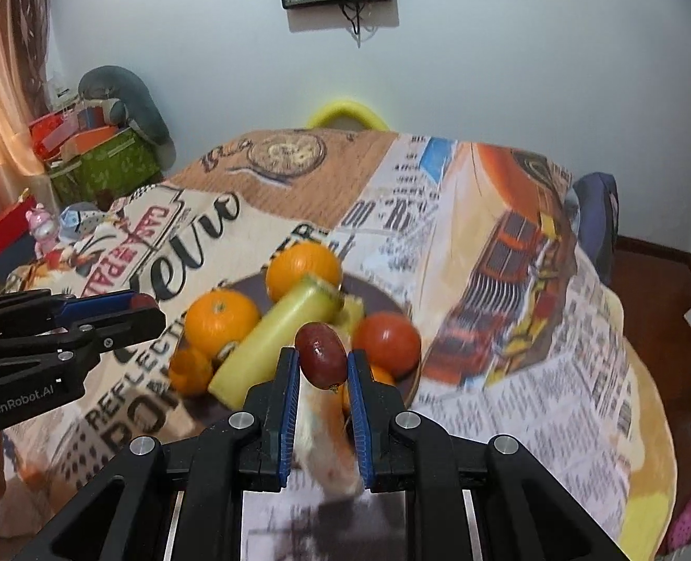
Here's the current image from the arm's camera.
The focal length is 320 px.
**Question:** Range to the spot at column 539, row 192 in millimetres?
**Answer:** 393 mm.

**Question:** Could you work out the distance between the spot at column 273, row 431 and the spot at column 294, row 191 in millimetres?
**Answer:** 419 mm.

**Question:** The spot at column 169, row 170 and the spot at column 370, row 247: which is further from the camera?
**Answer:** The spot at column 169, row 170.

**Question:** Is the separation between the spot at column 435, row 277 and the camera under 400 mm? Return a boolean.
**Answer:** True

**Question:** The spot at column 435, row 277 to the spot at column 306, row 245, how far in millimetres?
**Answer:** 130 mm.

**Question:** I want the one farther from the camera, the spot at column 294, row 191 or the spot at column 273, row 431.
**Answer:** The spot at column 294, row 191.

